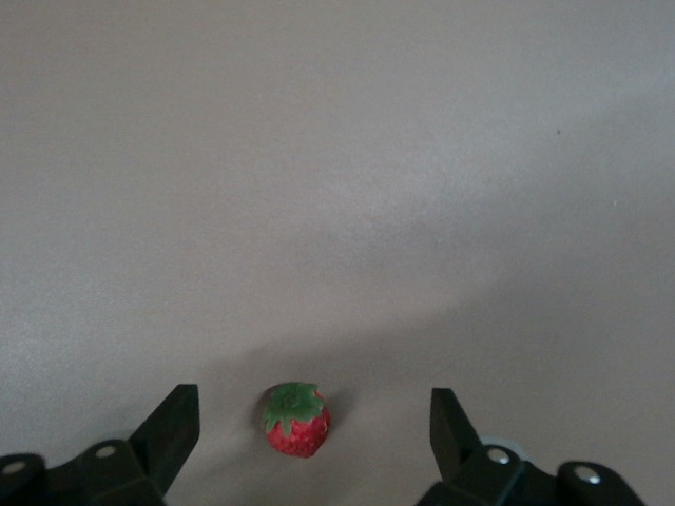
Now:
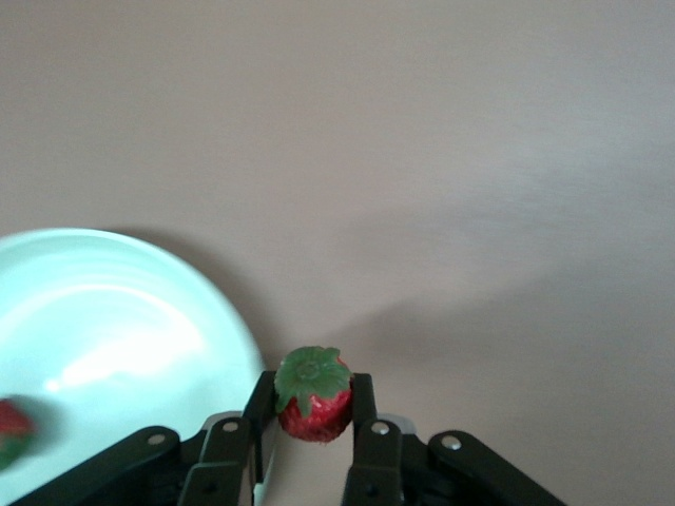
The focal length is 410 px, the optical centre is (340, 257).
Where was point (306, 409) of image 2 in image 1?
moved
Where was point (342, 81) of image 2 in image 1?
out of view
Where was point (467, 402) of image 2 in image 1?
out of view
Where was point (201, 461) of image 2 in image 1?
on the gripper
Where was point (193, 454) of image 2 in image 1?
on the gripper
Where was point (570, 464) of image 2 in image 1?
[76, 425]
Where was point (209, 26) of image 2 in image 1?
out of view
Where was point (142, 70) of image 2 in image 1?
out of view
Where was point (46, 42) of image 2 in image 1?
out of view
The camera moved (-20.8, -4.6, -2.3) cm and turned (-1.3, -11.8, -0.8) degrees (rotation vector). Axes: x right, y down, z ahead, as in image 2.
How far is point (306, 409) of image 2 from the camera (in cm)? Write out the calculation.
Match in image 1: it moved, so can't triangulate
Estimated depth ≈ 13.0 cm
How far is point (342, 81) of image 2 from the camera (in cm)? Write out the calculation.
Match in image 1: out of view, so can't triangulate
Estimated depth ≈ 24.0 cm
